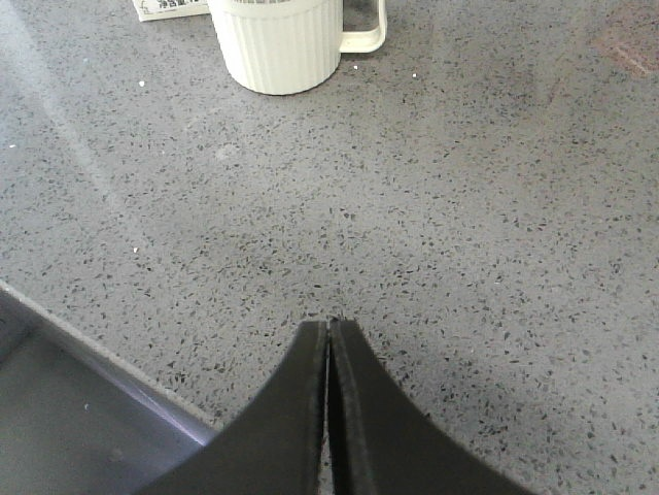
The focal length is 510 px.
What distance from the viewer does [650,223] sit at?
0.252 meters

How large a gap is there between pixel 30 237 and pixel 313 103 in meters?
0.172

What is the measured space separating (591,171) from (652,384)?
0.113m

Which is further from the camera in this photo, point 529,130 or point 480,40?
point 480,40

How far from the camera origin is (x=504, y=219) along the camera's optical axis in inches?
10.08

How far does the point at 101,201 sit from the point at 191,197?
4.8cm

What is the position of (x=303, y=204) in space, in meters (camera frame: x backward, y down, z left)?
(-0.267, -0.016, 0.012)

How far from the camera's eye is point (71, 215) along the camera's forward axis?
0.269 m

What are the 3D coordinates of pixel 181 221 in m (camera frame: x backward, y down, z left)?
(-0.264, -0.007, 0.075)

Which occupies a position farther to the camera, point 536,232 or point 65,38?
point 65,38

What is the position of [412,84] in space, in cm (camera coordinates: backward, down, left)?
(-31.5, -9.4, -5.3)

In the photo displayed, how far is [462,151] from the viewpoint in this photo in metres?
0.283

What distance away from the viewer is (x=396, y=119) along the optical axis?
0.299m

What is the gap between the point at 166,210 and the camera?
0.268 m

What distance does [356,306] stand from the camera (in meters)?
0.232

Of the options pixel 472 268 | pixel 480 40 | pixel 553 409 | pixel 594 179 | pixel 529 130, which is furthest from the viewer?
pixel 480 40

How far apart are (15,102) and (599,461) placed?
363 mm

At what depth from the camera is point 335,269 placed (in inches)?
9.59

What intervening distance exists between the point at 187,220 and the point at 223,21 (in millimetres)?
112

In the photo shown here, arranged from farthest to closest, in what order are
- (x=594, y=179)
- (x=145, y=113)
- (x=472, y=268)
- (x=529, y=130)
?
(x=145, y=113) > (x=529, y=130) > (x=594, y=179) > (x=472, y=268)

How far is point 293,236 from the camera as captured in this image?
256 mm

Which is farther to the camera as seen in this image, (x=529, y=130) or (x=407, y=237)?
(x=529, y=130)

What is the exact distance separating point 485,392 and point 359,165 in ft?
0.439
